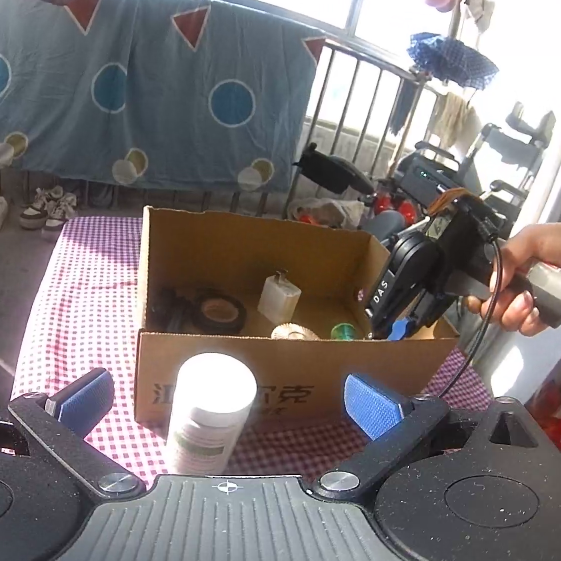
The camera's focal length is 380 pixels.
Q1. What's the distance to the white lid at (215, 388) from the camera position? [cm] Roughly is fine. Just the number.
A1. 23

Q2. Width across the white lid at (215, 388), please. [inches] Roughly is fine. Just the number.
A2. 2

